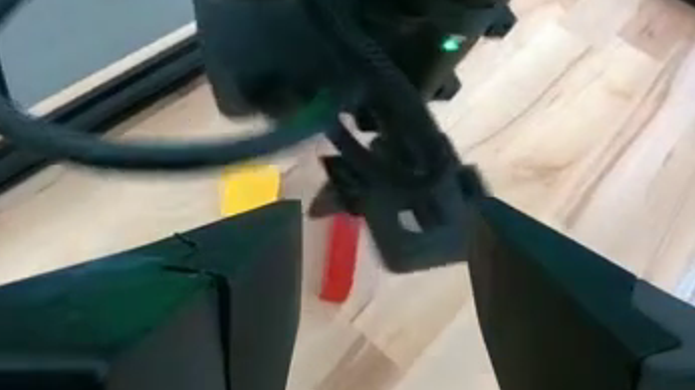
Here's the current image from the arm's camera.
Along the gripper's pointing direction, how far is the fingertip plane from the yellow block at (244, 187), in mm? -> ~247 mm
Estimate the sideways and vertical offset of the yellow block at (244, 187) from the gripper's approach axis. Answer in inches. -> Left 2.3 in and down 4.5 in
